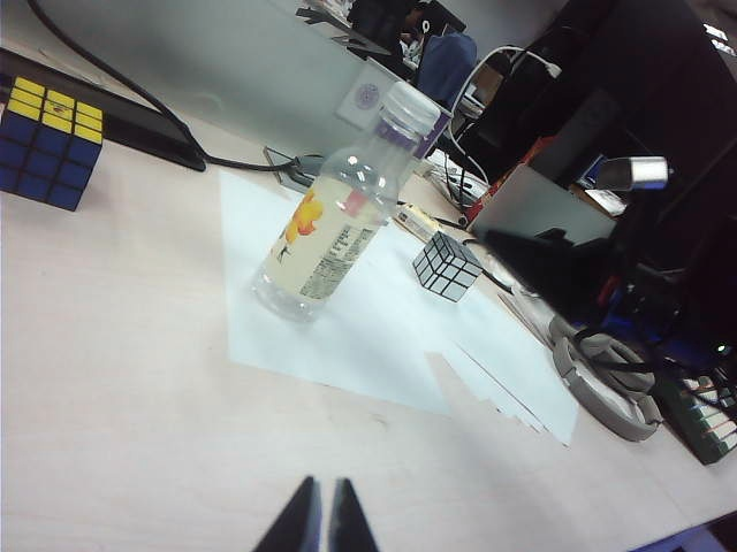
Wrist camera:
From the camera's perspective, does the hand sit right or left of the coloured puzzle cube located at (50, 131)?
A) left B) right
B)

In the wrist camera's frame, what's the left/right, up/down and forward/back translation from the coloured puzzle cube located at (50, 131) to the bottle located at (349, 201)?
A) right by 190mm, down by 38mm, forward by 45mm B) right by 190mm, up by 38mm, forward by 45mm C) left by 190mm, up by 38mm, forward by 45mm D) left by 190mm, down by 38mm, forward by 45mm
A)

